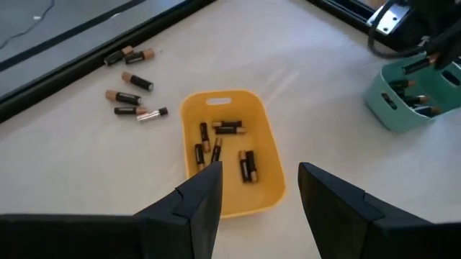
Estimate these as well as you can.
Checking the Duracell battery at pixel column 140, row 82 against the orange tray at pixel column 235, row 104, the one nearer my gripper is the orange tray.
